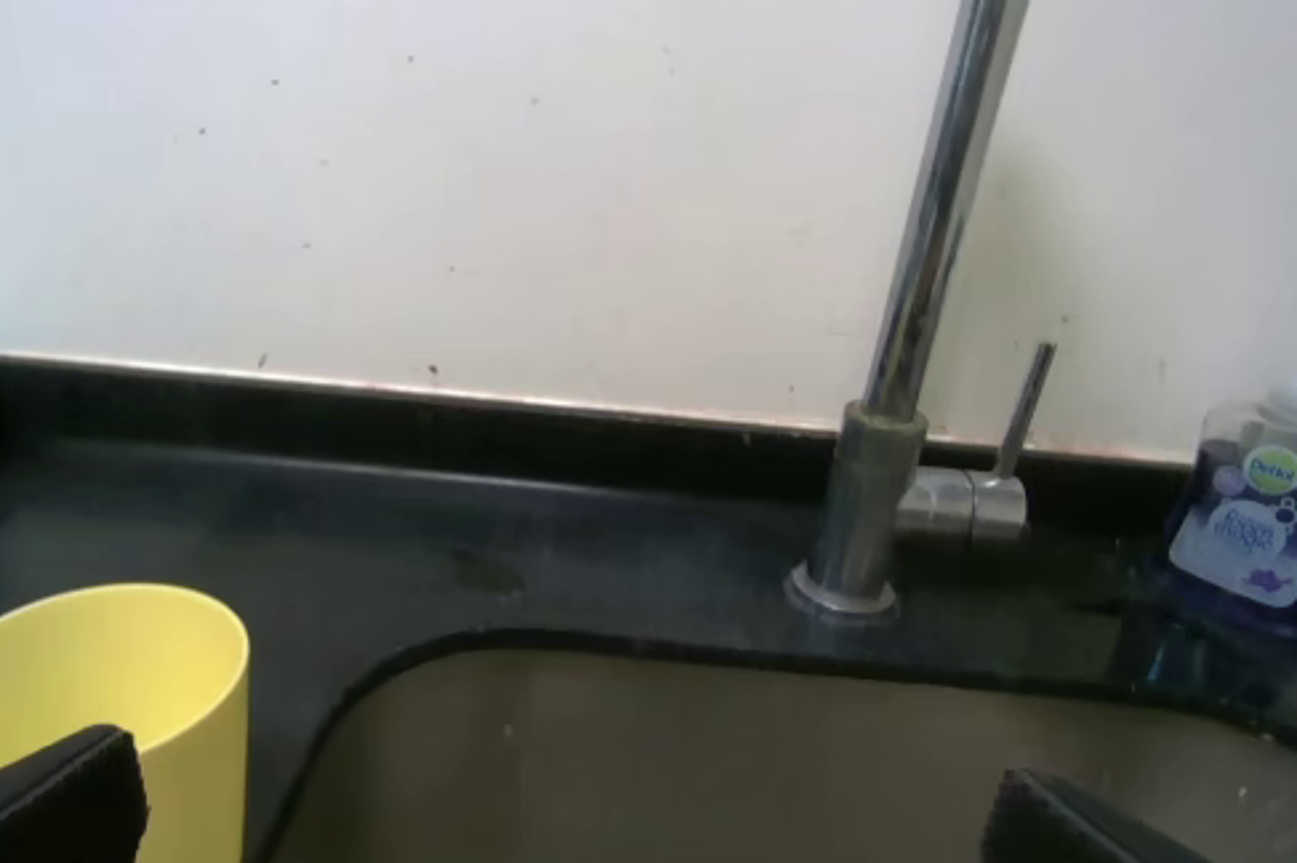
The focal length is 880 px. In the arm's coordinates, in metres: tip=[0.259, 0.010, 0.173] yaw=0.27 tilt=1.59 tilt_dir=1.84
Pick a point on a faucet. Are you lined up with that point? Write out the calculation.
Faucet: pixel (917, 347)
Spot straight below the gripper: below the image
Gap right in the image ≈ 0.147 m
Gap up in the image ≈ 0.289 m
Image right, in the arm's axes = (cos(yaw), sin(yaw)) = (cos(0.27), sin(0.27)) = (0.964, 0.267)
Image up, in the arm's axes = (-sin(yaw), cos(yaw)) = (-0.267, 0.964)
Move = gap right * image right + gap up * image up = 0.147 * (0.964, 0.267) + 0.289 * (-0.267, 0.964) = (0.065, 0.318) m
Target = tip + move = (0.259, 0.010) + (0.065, 0.318) = (0.324, 0.328) m
Distance to move = sqrt(0.065^2 + 0.318^2) = 0.325 m
Lined up (within 0.02 m)? 0.325 >= 0.02, so no
